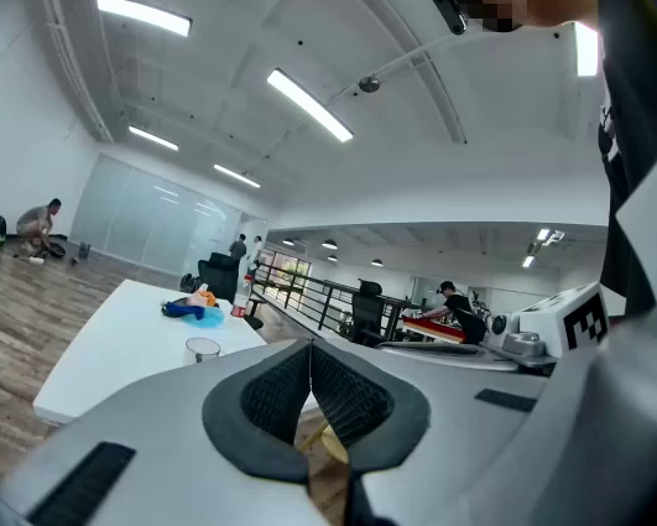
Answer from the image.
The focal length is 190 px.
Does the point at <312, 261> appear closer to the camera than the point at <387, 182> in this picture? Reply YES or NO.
NO

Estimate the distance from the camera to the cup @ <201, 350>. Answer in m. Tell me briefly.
Roughly 0.34 m.

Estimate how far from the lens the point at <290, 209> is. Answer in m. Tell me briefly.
The depth is 4.95 m.

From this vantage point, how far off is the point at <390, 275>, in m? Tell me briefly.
About 5.06 m.

